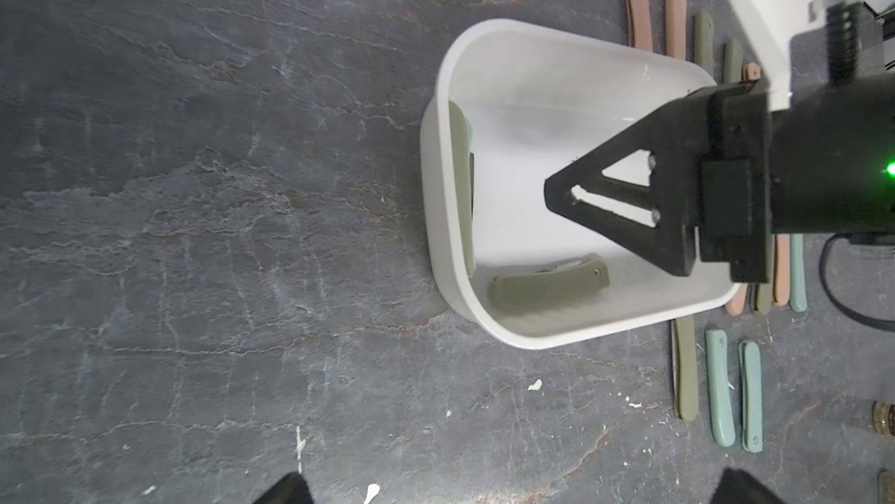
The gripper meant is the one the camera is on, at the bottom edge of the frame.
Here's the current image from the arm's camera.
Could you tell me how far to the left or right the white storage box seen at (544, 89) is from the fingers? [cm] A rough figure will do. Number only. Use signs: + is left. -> -2
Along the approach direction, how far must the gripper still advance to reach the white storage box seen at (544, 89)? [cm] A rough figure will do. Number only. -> 25
